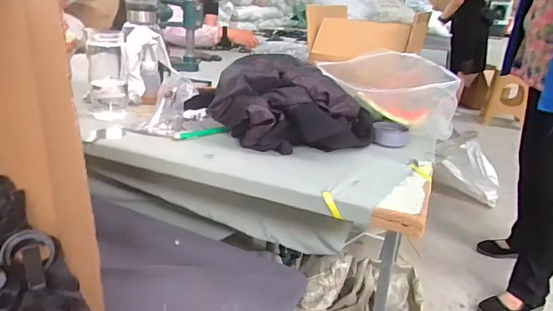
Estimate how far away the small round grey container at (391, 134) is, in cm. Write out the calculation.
Edges: (374, 134), (409, 134)
Real size ≈ 6.6 cm
Apparent size = 409 - 374 = 35 px
Focal length ≈ 410 px
Depth = focal length × real size / apparent size = 410 × 6.6 / 35 = 77.3 cm
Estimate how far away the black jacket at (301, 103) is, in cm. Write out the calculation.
Edges: (209, 114), (370, 115)
Real size ≈ 27.8 cm
Apparent size = √((370 - 209)² + (115 - 114)²) = 161 px
Depth = focal length × real size / apparent size = 410 × 27.8 / 161 = 70.8 cm
